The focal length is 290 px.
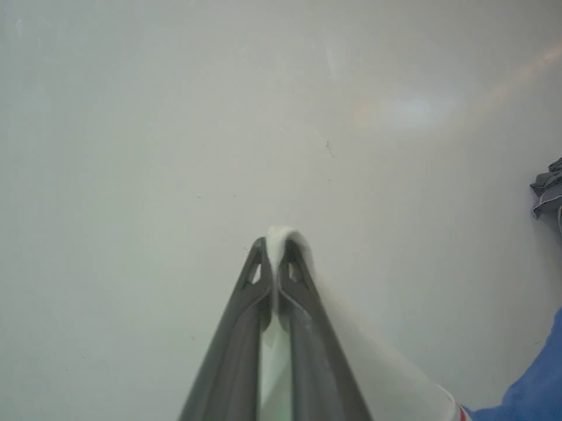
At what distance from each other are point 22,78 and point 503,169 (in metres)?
1.056

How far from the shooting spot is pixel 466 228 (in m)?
0.650

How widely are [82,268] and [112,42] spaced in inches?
18.09

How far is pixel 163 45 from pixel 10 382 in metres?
0.685

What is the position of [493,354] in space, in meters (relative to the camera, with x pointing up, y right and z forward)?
(-0.354, 0.523, 0.663)

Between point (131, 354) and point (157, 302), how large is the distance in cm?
9.6

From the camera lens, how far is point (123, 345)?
0.483 m

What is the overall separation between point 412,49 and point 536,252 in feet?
1.958

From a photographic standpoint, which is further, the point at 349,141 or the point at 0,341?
the point at 349,141

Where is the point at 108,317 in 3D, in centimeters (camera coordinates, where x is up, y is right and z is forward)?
(-18.6, -30.0, 48.6)

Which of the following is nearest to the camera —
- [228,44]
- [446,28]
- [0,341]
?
[0,341]

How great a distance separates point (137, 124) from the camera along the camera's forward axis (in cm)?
56.6

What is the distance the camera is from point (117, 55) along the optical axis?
590 millimetres

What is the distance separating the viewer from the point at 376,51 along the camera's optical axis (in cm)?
70.4

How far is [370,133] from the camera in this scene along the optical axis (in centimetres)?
65.9

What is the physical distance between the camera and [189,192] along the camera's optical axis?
0.559 metres

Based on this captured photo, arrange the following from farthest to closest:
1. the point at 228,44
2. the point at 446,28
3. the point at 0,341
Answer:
1. the point at 446,28
2. the point at 228,44
3. the point at 0,341

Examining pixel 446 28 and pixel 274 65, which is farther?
pixel 446 28

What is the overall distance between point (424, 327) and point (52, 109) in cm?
89.7

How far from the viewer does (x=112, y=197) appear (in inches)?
20.77

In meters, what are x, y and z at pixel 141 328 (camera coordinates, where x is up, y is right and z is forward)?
(-0.210, -0.246, 0.494)

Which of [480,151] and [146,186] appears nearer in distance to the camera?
[146,186]

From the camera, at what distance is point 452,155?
672 mm
